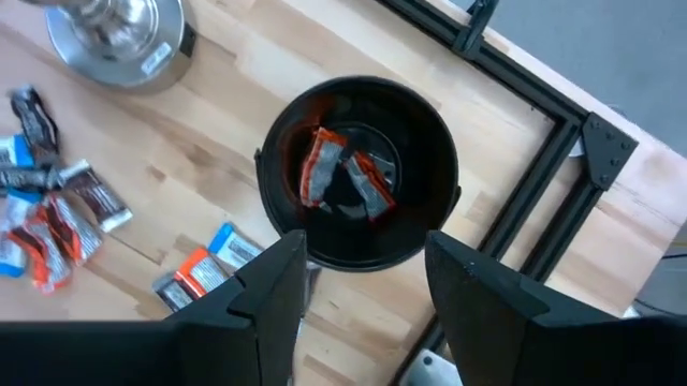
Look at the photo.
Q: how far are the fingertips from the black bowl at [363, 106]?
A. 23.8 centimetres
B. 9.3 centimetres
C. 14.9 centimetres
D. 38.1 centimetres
A
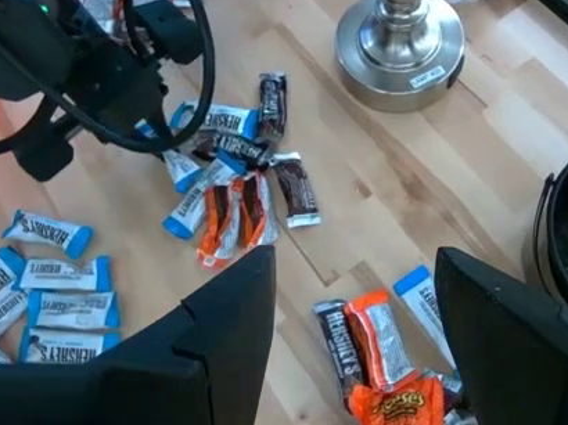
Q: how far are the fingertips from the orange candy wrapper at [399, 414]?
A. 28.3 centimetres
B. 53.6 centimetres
A
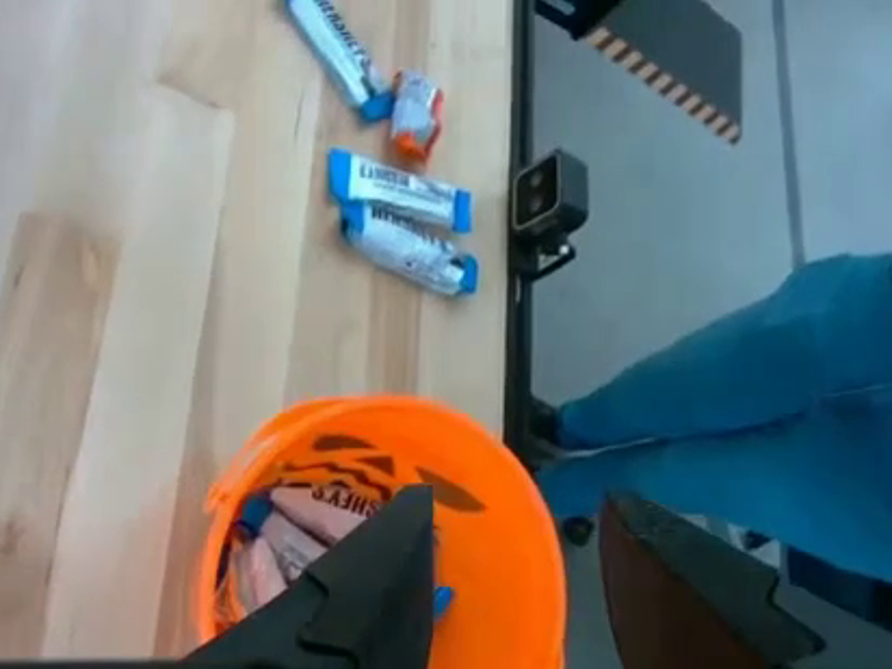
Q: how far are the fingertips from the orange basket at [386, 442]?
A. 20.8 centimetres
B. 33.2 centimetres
A
